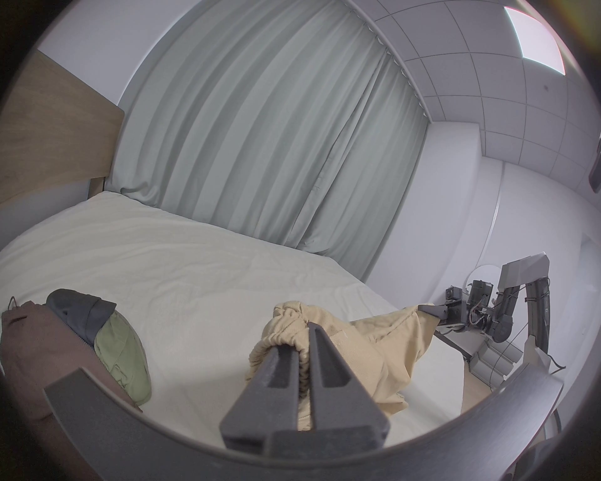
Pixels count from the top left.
Operator: Depth of the surface at (205, 347) from the viewer? I need it in inches. A rough figure will do. Just the number.
Robot: 11
Operator: From this vantage point, how far off is the surface at (420, 287)? I need it in inches. A rough figure will do. Just the number.
Robot: 66
Operator: which is deeper the surface at (346, 276) or the surface at (387, 205)
Robot: surface at (387, 205)
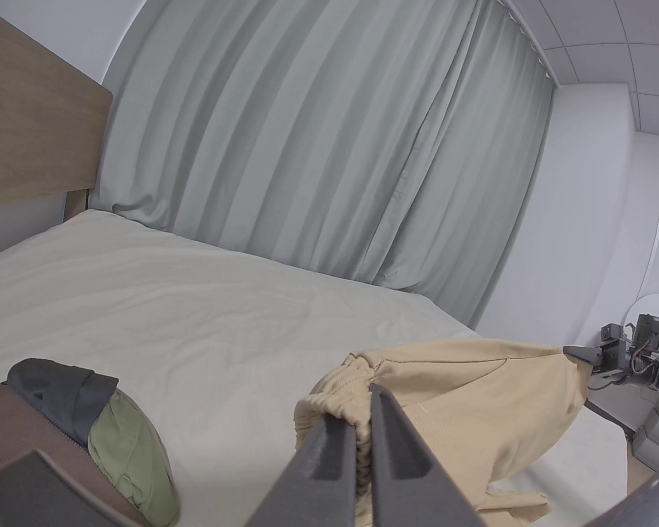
Operator: Depth of the surface at (280, 181) from the viewer? I need it in inches. A rough figure will do. Just the number.
Robot: 42
Operator: From this vantage point, how far off is the surface at (553, 335)? I need it in inches. A rough figure will do. Just the number.
Robot: 54
Operator: which is deeper the surface at (503, 218) or the surface at (192, 446)
Robot: surface at (503, 218)
